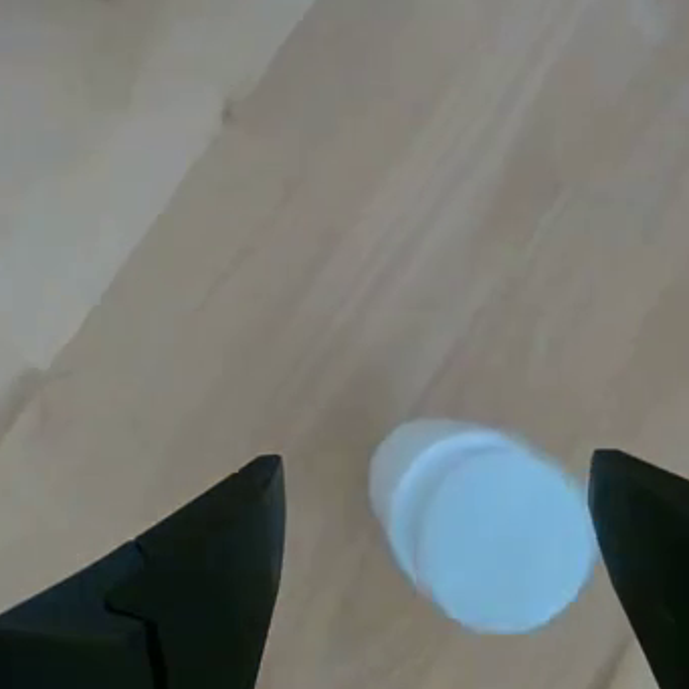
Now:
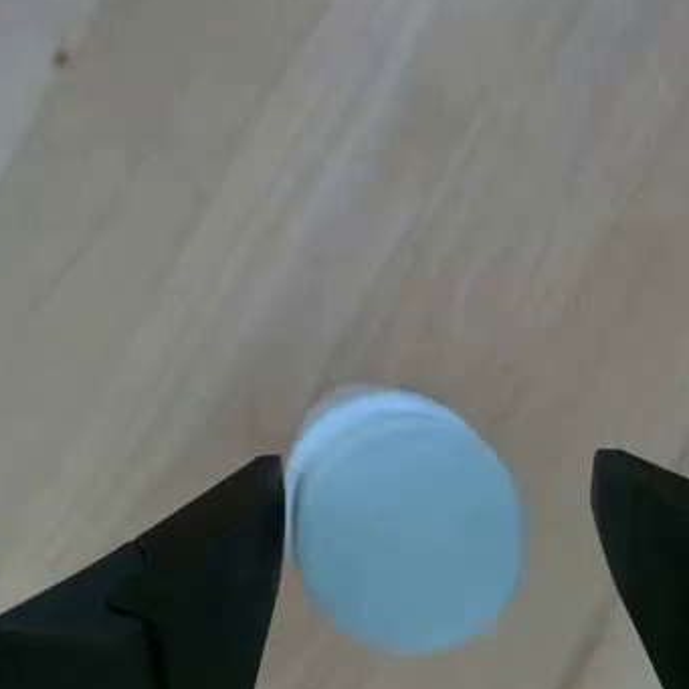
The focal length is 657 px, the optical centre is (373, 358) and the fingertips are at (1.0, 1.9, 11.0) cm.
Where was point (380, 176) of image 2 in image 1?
[484, 229]
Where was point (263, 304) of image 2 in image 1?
[378, 330]
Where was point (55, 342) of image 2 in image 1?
[203, 346]
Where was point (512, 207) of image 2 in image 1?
[588, 266]
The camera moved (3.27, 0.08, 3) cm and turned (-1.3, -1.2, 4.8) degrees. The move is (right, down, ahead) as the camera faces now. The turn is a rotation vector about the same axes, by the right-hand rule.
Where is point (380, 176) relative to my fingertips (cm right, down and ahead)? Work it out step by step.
In image 1: (484, 229)
Lens distortion: small
Without the rotation = (484, 229) rotated by (1.3, 1.2, -4.8) degrees = (487, 203)
Shift in x = 487 - 380 = 107 px
Pixels from centre = 487 - 373 = 114 px
Depth = (focal length * move right - pixels from centre * move ahead) / shift = (657 * 3.27 - 114 * 3) / 107 = (2148.39 - 342) / 107 = 1806.39 / 107 = 16.9 cm
Right of the camera = (x - centre x) * depth / focal length = (380 - 373) * 16.9 / 657 = 0.2 cm
Down from the camera = (y - centre y) * depth / focal length = (176 - 358) * 16.9 / 657 = -4.7 cm
Offset = (right, down, depth) - fingertips = (0.2, -4.7, 16.9) - (1.0, 1.9, 11.0) = (-0.8, -6.6, 5.9) cm
Between the fingers? no
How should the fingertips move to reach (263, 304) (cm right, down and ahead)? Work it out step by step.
In image 1: (378, 330)
Lens distortion: small
Without the rotation = (378, 330) rotated by (1.3, 1.2, -4.8) degrees = (389, 314)
Shift in x = 389 - 263 = 126 px
Pixels from centre = 389 - 373 = 16 px
Depth = (focal length * move right - pixels from centre * move ahead) / shift = (657 * 3.27 - 16 * 3) / 126 = (2148.39 - 48) / 126 = 2100.39 / 126 = 16.7 cm
Right of the camera = (x - centre x) * depth / focal length = (263 - 373) * 16.7 / 657 = -2.8 cm
Down from the camera = (y - centre y) * depth / focal length = (304 - 358) * 16.7 / 657 = -1.4 cm
Offset = (right, down, depth) - fingertips = (-2.8, -1.4, 16.7) - (1.0, 1.9, 11.0) = (-3.8, -3.3, 5.7) cm
Between the fingers? no
